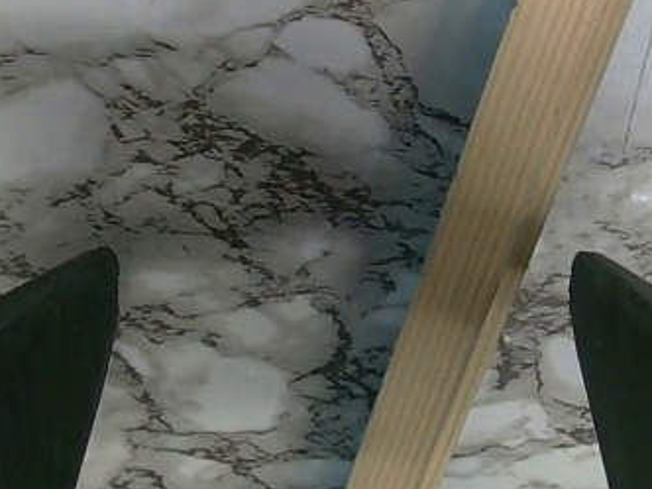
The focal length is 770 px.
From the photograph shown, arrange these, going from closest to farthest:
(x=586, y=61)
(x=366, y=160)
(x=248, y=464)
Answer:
(x=586, y=61), (x=366, y=160), (x=248, y=464)

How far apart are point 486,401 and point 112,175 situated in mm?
103

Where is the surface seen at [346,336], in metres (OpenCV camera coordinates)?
(0.005, 0.020, 0.174)

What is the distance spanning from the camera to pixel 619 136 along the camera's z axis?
0.16 metres

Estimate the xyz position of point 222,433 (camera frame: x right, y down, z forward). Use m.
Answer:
(-0.023, 0.043, 0.182)

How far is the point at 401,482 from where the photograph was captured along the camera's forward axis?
166mm

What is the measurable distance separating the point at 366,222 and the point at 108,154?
0.173 ft

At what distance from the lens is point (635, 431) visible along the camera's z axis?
11.2 cm

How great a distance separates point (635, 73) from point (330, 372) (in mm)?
93

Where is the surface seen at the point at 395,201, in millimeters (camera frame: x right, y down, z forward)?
(15, -9, 160)

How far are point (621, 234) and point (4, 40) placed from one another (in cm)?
13.3

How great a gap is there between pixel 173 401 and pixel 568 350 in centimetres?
9.3

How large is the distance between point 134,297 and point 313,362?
0.138 feet

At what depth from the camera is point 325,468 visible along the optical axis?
0.629 ft

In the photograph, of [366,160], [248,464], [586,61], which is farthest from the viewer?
[248,464]

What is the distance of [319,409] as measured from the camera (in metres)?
0.18

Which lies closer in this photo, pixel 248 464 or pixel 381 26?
pixel 381 26

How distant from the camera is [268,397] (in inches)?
7.06

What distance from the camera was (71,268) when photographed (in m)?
0.14

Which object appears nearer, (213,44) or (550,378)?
(213,44)

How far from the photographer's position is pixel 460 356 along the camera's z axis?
0.15 metres

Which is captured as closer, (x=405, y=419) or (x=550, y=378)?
(x=405, y=419)

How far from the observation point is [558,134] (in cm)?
13.5
